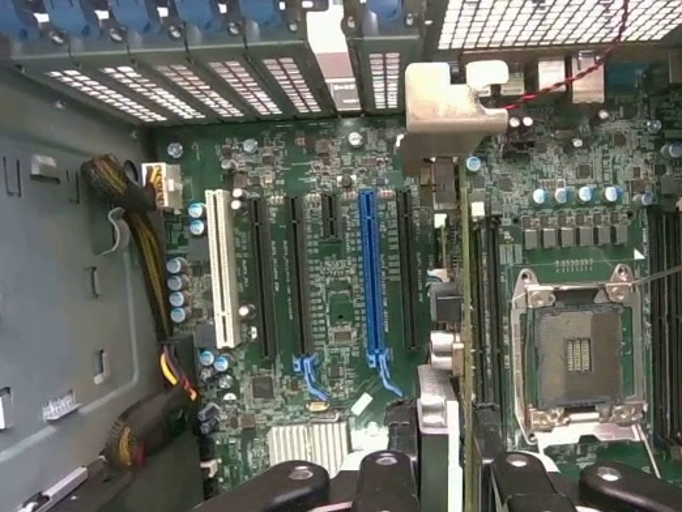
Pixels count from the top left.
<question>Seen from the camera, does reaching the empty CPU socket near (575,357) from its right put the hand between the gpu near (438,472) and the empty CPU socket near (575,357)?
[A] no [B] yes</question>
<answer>A</answer>
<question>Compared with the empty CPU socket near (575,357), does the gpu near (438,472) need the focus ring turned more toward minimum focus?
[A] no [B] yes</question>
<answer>B</answer>
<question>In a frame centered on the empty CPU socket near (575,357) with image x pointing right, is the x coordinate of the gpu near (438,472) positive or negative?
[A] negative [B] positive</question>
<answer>A</answer>
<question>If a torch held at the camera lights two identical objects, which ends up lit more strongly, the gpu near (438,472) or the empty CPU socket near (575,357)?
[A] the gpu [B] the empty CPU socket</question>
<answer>A</answer>
